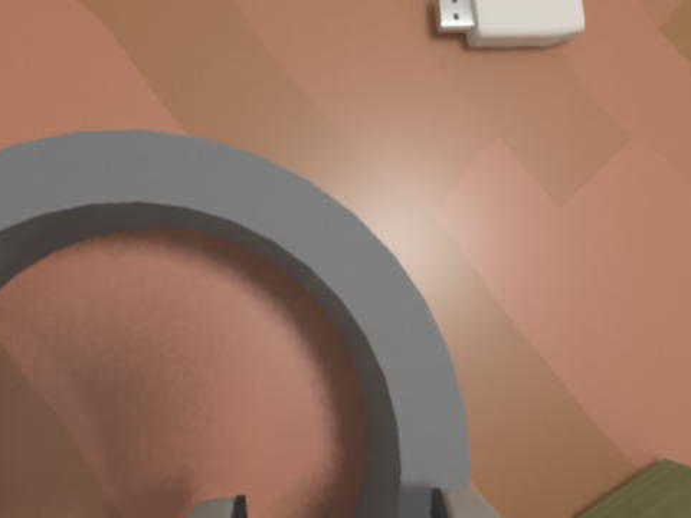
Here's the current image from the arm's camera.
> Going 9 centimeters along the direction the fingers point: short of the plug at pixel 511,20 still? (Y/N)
N.
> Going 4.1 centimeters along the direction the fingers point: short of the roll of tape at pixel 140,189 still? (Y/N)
N.
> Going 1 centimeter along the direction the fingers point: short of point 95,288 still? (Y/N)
Y.
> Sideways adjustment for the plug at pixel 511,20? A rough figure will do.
4 centimeters right.
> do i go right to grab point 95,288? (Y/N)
N.
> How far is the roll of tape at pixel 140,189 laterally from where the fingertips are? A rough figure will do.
3 centimeters left.
